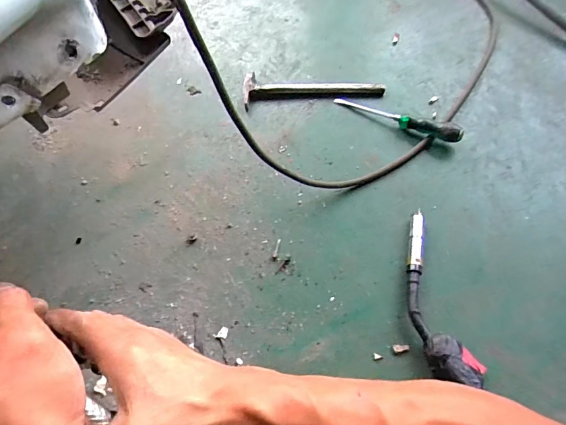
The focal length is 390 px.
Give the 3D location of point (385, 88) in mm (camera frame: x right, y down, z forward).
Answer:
(223, -272, 857)

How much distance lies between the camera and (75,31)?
20.5 centimetres

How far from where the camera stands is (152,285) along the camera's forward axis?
0.67 meters

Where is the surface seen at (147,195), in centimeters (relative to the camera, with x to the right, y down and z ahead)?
(-26.8, -3.4, 77.4)

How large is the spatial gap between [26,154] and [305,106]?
2.057ft

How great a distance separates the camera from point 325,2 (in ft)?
3.62

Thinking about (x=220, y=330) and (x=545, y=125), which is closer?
(x=220, y=330)

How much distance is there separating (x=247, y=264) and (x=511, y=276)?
16.60 inches

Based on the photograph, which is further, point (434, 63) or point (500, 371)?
point (434, 63)

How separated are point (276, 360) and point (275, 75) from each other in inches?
25.42

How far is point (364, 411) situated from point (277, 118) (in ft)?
2.25

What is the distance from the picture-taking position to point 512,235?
656 millimetres

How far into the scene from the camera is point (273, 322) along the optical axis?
61.2cm

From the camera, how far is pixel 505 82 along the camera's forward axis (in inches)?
35.04

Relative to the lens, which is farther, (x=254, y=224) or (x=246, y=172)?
(x=246, y=172)

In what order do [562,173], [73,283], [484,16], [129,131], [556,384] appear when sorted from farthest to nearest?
[484,16]
[129,131]
[562,173]
[73,283]
[556,384]

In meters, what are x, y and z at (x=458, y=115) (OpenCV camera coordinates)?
(0.372, -0.205, 0.831)

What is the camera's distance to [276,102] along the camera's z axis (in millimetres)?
888

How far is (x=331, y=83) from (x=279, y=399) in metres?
0.77

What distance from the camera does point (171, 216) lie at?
74.4cm

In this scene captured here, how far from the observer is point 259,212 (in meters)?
0.72

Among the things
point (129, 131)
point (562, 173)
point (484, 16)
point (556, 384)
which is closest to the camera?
point (556, 384)

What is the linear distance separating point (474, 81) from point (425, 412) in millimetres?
827
